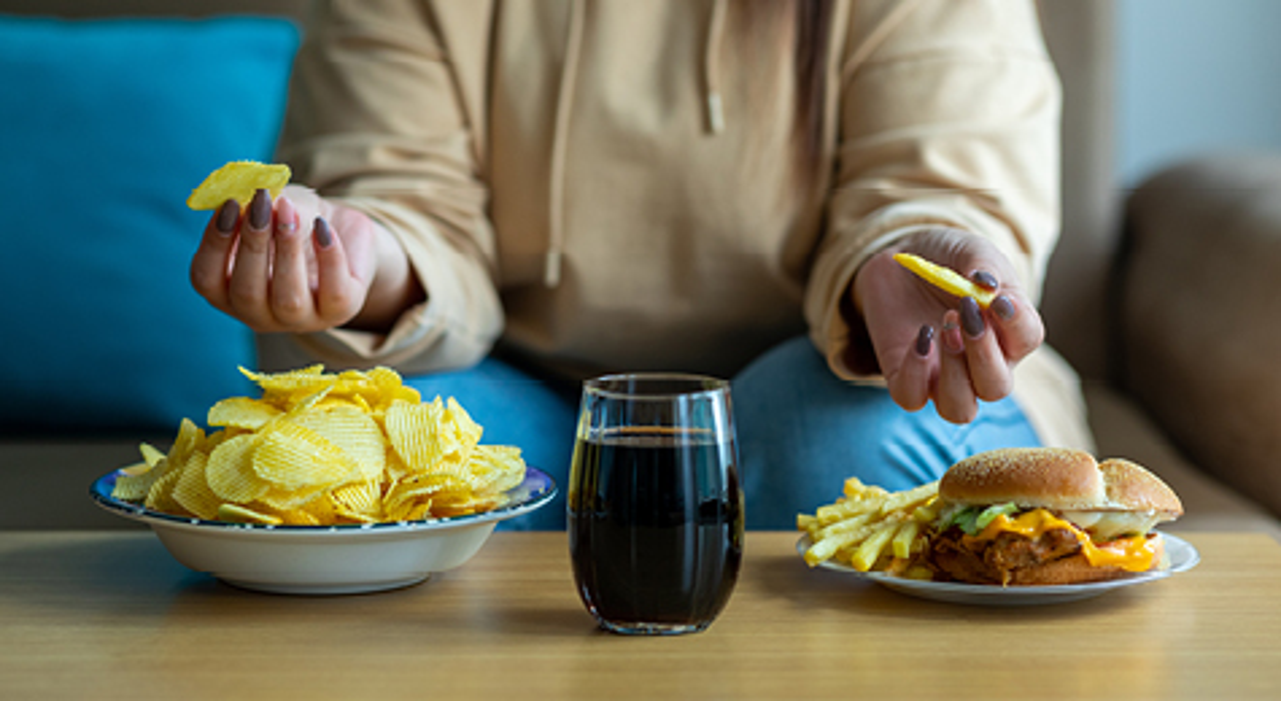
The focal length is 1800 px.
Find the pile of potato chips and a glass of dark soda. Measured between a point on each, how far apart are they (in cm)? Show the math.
Pile of potato chips: at (327, 454), depth ≈ 86.1 cm
Glass of dark soda: at (656, 502), depth ≈ 81.0 cm
Gap in the image plane ≈ 15.8 cm
Depth gap = 86.1 - 81.0 = 5.1 cm
Total distance = √(gap in the image plane² + depth gap²) = √(15.8² + 5.1²) = 16.6 cm
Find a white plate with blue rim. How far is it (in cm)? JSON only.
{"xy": [327, 543], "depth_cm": 86.8}
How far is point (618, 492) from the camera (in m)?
0.814
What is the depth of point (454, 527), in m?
0.880
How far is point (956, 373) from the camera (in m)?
0.970
